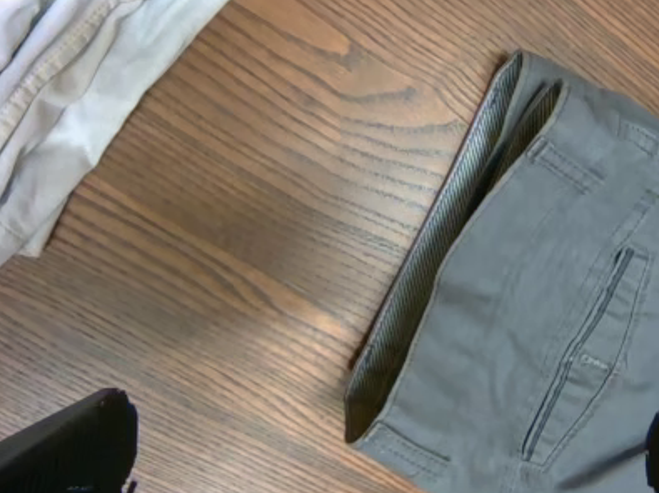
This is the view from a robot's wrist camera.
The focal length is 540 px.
(1) Distance of the spot at pixel (316, 398) relative to the spot at pixel (35, 455)? I need it in m. Leave out the unit.
Solution: 0.227
(2) I want to know how far the spot at pixel (416, 52) is from the camera. I need it in m. Leave out the unit.
Solution: 0.273
(3) Depth of the spot at pixel (35, 455) from the viewer? I need it in m. Leave out the unit.
Solution: 0.076
(4) What's the distance from my viewpoint to the spot at pixel (469, 355)? I need it in m. Leave out the unit.
Solution: 0.298
(5) how far away is the spot at pixel (79, 280) from the camera in this shot
I need it in m. Leave out the unit.
Solution: 0.274
(6) If I drew a straight line from the spot at pixel (623, 185) to the spot at pixel (469, 355), how long would it be? I need it in m. Leave out the unit.
Solution: 0.130
